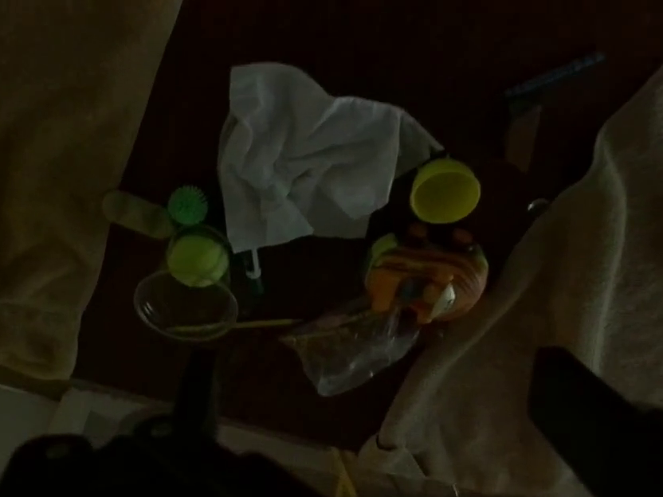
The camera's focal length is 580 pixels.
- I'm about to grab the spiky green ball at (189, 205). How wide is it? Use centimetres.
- 3.9 centimetres.
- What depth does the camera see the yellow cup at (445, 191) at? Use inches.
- 20.6 inches.
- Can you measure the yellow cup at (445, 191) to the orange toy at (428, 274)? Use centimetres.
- 8.2 centimetres.
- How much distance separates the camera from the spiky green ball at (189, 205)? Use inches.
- 21.6 inches.
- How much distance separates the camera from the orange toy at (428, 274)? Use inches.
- 22.0 inches.
